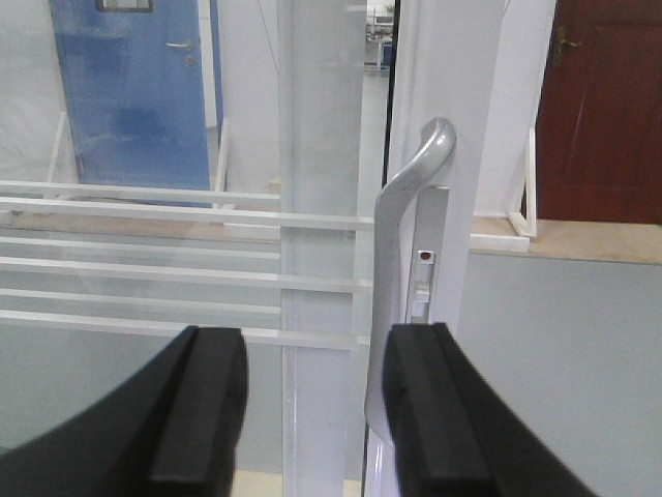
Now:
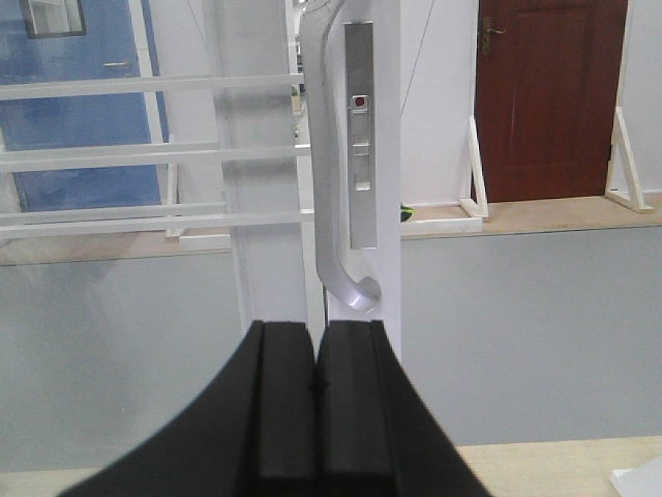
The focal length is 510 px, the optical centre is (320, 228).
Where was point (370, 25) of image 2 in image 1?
[446, 191]
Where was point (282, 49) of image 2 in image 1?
[354, 194]
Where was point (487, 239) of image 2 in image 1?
[532, 260]
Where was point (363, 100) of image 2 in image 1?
[429, 255]
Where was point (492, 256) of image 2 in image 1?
[535, 280]
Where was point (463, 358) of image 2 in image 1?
hidden
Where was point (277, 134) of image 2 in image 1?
[339, 270]
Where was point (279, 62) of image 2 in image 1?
[349, 206]
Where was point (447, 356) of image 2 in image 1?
hidden
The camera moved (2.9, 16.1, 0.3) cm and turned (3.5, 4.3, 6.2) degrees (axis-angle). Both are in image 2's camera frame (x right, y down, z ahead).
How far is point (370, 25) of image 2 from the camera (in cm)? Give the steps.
In image 1: (446, 191)
Lens distortion: small
Corrected for the turn = (446, 191) rotated by (-3.5, -4.3, -6.2) degrees = (403, 211)
Parallax in y = 211 - 25 = 186 px
Pixels from centre = 211 - 228 = -17 px
Depth = (focal length * move down - pixels from centre * move ahead) / parallax = (510 * 16.1 - (-17) * 0.3) / 186 = (8211 - (-5.1)) / 186 = 8216.1 / 186 = 44.2 cm
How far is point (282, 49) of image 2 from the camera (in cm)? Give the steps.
In image 1: (354, 194)
Lens distortion: small
Corrected for the turn = (354, 194) rotated by (-3.5, -4.3, -6.2) degrees = (314, 224)
Parallax in y = 224 - 49 = 175 px
Pixels from centre = 224 - 228 = -4 px
Depth = (focal length * move down - pixels from centre * move ahead) / parallax = (510 * 16.1 - (-4) * 0.3) / 175 = (8211 - (-1.2)) / 175 = 8212.2 / 175 = 46.9 cm
